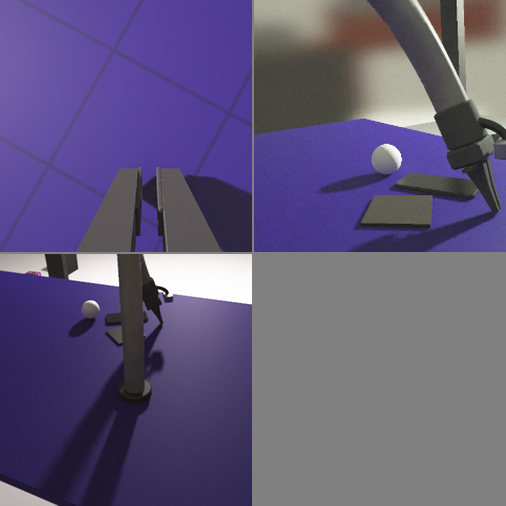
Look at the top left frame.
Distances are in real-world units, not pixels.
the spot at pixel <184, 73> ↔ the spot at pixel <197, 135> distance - 2.2 centimetres
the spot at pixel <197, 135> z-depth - 8.8 centimetres
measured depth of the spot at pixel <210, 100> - 8.8 centimetres
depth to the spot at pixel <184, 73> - 8.8 centimetres
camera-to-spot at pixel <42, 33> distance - 9.3 centimetres
